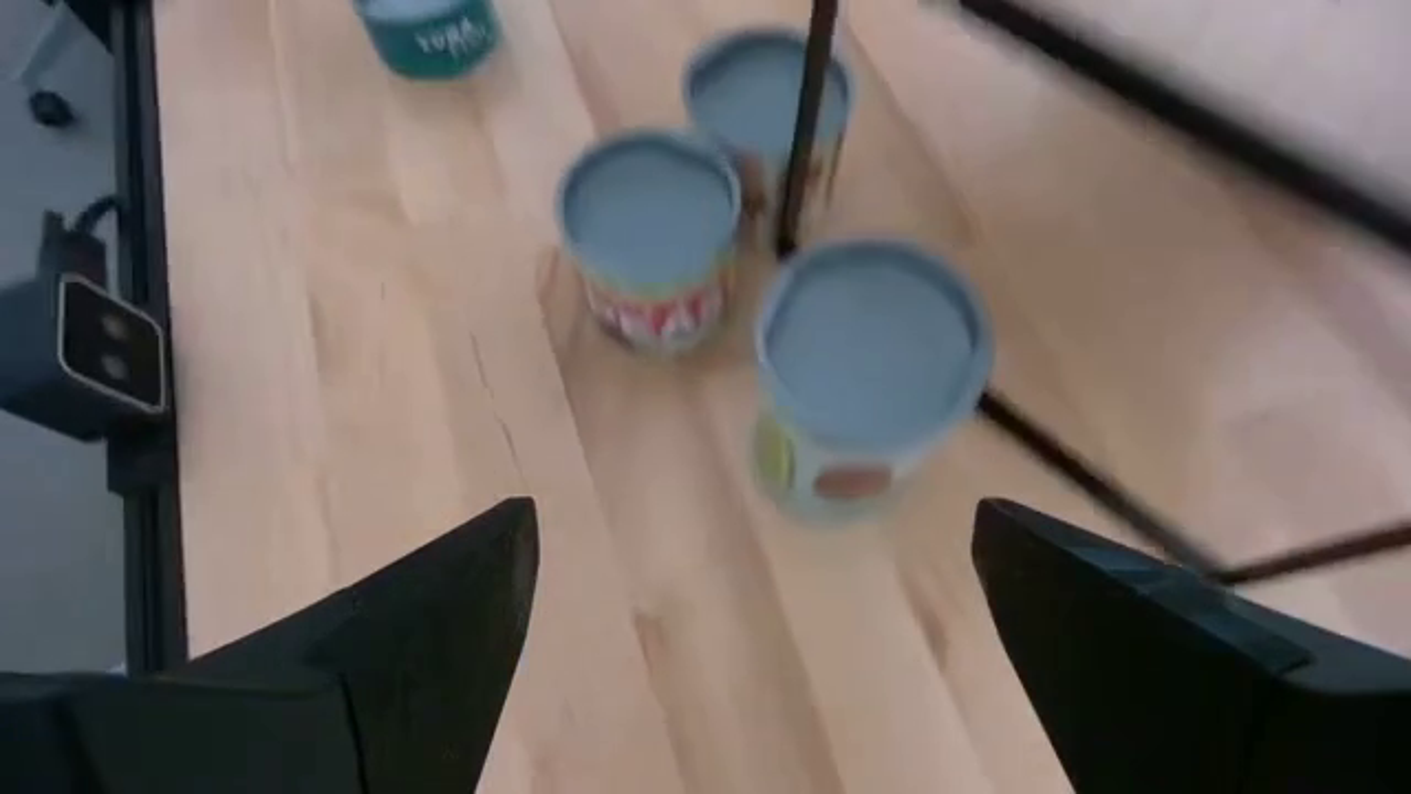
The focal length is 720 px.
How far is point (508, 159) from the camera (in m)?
0.32
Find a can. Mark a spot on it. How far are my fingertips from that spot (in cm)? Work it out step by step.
Where the fingertips would meet: pixel (769, 522), depth: about 10.9 cm
Can: pixel (874, 340), depth: about 20.0 cm
Ahead = object depth - fingertip depth = 20.0 - 10.9 = 9.1 cm
Right of the fingertips: about 3.8 cm
Down from the fingertips: about -3.5 cm
Straight-line distance = sqrt(ahead^2 + right^2 + down^2) = sqrt(9.1^2 + 3.8^2 + (-3.5)^2) = 10.5 cm
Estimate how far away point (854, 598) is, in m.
0.24
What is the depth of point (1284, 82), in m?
0.34
